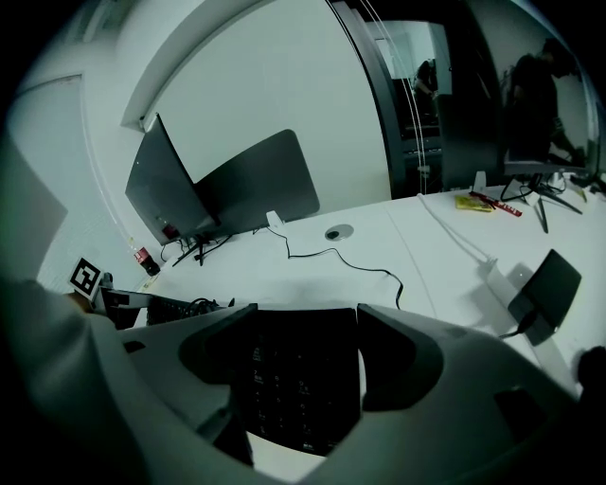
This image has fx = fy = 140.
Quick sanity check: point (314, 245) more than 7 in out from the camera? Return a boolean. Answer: true
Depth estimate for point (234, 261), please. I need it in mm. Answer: 385
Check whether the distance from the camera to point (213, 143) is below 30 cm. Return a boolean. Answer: false
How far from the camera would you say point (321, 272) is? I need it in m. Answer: 0.245
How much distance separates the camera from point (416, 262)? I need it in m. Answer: 0.185
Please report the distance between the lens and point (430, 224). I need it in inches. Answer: 9.2
